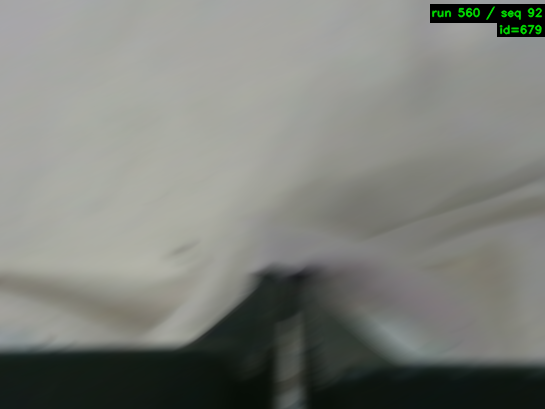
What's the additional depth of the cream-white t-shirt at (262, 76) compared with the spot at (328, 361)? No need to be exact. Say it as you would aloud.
Six inches
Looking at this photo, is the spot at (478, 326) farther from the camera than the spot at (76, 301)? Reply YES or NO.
NO
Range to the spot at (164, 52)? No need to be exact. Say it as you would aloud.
Ten inches
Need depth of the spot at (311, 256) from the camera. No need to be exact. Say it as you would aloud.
Six inches
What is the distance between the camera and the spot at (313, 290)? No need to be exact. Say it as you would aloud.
Four inches
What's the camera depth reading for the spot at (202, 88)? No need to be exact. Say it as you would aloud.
Nine inches
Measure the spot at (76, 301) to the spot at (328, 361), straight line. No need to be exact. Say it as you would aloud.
Eleven inches
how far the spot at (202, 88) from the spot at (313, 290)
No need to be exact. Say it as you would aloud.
Six inches
